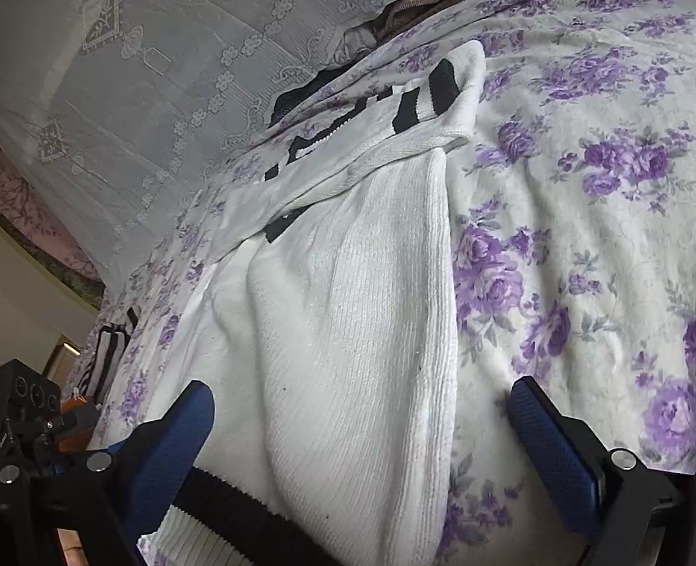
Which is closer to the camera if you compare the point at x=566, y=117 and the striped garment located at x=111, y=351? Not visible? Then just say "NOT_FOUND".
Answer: the point at x=566, y=117
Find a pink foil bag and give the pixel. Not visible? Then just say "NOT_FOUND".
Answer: NOT_FOUND
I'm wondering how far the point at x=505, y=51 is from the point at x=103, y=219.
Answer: 124.8 centimeters
